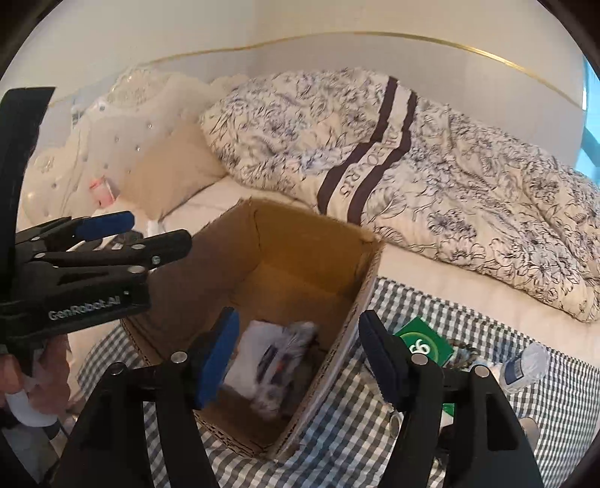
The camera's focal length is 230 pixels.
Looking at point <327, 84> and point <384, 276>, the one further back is point <327, 84>.
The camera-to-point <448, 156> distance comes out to 57.6 cm.
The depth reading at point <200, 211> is 62.3 cm.
